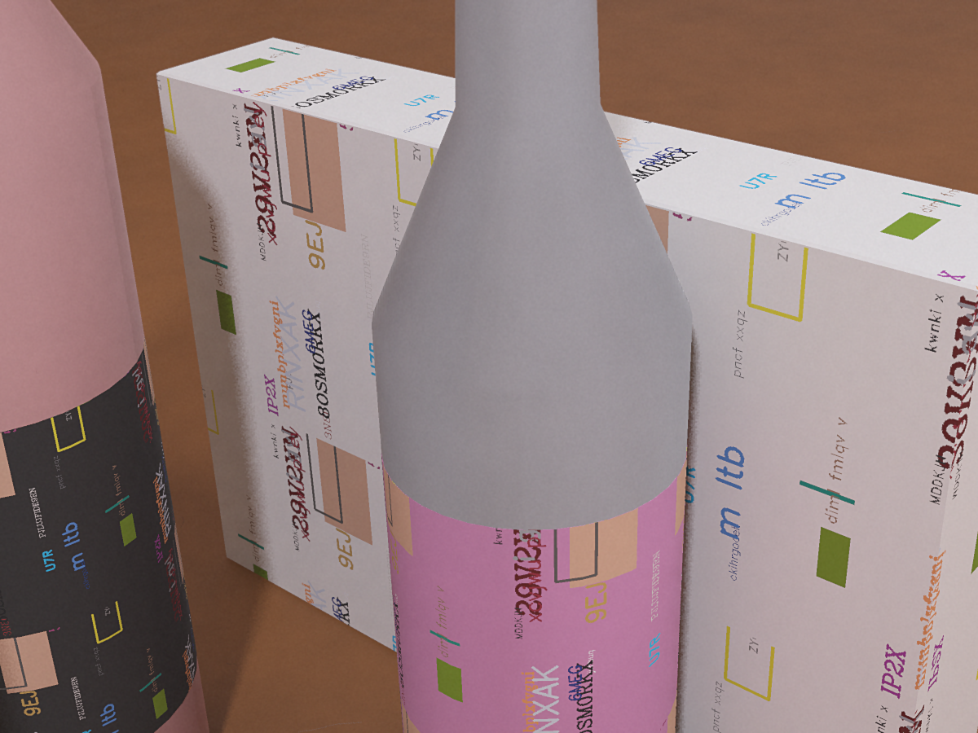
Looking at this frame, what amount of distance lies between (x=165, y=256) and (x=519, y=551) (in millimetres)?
566

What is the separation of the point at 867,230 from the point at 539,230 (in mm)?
88

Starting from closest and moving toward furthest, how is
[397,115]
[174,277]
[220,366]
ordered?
[397,115] < [220,366] < [174,277]

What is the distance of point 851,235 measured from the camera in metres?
0.33

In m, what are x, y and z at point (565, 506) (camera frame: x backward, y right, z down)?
(-0.315, 0.017, 0.031)

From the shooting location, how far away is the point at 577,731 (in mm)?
347

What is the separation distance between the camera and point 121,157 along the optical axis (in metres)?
1.00

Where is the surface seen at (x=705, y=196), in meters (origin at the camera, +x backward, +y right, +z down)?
(-0.357, 0.055, -0.043)

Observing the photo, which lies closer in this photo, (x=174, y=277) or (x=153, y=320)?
(x=153, y=320)

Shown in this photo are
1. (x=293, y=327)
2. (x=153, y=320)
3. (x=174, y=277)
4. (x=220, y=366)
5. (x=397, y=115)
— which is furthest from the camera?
(x=174, y=277)

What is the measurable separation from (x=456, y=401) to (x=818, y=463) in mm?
102

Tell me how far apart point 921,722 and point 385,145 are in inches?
8.61

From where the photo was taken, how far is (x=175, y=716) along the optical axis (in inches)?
16.94

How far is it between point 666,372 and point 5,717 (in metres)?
0.21

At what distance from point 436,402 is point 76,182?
111 mm

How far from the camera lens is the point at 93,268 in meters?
0.36

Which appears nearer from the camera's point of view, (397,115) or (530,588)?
(530,588)

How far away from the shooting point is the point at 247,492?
0.54 metres

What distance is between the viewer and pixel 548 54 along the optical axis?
0.950 ft

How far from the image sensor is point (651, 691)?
0.36 meters

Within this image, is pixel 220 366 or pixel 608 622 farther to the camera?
pixel 220 366

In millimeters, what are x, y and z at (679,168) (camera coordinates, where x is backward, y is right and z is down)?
(-375, 51, -53)

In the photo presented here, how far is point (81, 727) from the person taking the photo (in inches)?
15.83
